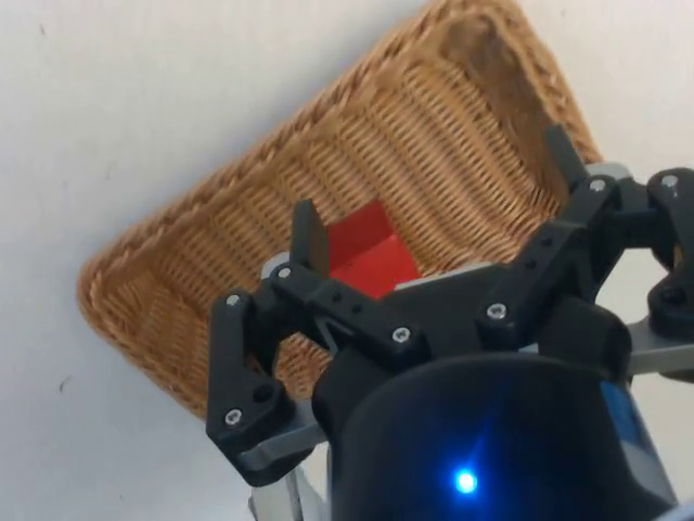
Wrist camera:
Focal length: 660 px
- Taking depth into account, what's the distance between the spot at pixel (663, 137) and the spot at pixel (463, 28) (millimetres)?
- Close to 185 millimetres.
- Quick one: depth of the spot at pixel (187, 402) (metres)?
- Maybe 0.424 metres.
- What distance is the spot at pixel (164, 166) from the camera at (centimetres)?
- Estimated at 41.1 centimetres.
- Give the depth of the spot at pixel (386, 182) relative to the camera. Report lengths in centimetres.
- Somewhere near 42.6 centimetres.
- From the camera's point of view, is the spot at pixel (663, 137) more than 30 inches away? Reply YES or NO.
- NO
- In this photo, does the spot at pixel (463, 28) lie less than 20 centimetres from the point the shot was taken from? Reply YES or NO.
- NO
